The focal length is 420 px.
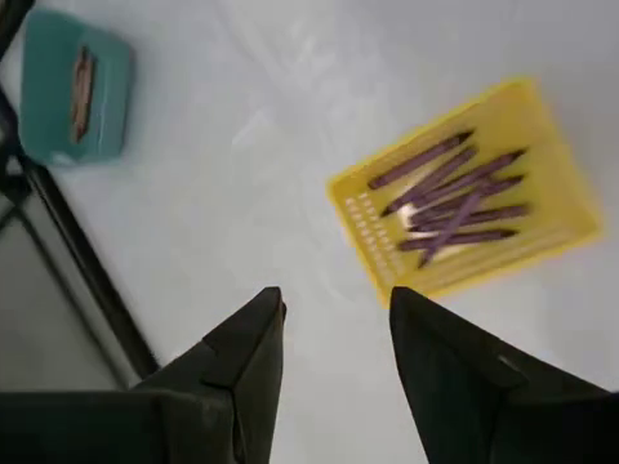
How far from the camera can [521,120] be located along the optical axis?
0.305 metres

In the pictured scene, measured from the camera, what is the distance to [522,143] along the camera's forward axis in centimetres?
30.8

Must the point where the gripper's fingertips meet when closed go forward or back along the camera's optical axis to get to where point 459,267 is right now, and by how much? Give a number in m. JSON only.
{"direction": "forward", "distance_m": 0.214}

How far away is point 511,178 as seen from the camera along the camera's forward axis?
1.031ft

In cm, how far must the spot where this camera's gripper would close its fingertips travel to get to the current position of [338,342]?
31.0

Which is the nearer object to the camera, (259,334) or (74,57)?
(259,334)

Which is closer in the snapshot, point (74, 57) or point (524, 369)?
point (524, 369)

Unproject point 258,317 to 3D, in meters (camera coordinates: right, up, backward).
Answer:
(-0.010, -0.018, -0.085)

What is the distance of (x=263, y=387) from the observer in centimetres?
7.9

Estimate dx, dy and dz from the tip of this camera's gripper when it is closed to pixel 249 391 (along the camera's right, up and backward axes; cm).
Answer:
(-1.7, -0.6, 4.3)

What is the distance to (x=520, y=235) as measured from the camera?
31.3 centimetres

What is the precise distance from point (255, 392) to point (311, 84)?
34.0 centimetres

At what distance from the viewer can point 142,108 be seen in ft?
1.510

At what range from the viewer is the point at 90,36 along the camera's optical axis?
0.399 m

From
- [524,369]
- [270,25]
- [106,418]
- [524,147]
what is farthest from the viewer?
[270,25]

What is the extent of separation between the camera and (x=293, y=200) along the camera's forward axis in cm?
40.0

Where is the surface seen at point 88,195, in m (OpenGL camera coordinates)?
(-0.283, 0.047, -0.523)

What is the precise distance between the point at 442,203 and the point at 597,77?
0.130m

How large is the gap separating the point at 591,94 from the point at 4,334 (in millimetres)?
2179

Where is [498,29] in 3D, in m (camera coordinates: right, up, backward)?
(0.137, 0.147, -0.305)

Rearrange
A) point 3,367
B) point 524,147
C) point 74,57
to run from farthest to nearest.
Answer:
point 3,367 > point 74,57 > point 524,147

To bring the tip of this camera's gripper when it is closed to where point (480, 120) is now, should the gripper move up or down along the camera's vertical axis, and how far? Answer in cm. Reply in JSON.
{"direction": "up", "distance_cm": 10.2}

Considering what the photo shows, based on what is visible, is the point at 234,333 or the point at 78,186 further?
the point at 78,186

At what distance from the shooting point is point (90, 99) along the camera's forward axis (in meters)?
0.466

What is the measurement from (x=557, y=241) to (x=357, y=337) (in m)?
0.193

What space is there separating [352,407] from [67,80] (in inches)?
18.87

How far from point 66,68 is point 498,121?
17.94 inches
